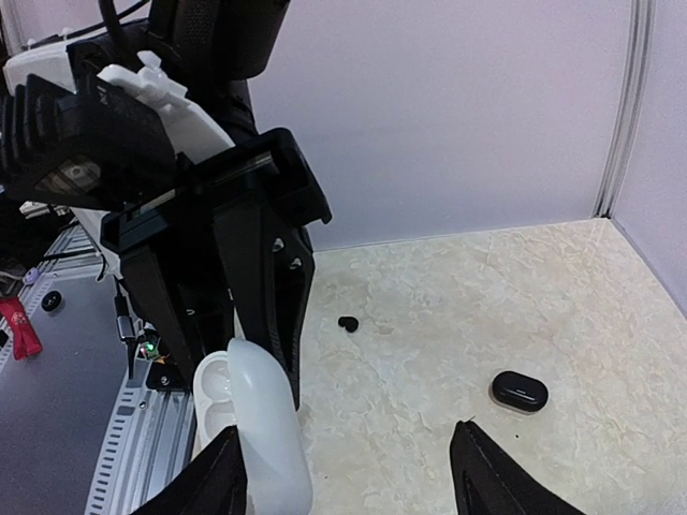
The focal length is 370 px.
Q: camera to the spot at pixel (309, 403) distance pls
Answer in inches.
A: ~15.6 inches
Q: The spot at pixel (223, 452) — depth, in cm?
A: ~7.7 centimeters
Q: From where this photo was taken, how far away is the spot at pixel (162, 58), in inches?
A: ~5.9 inches
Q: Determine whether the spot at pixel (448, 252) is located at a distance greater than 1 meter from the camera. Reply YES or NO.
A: NO
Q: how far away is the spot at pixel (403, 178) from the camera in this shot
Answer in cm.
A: ~58.6 centimeters
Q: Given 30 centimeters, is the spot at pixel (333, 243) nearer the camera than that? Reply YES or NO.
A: NO
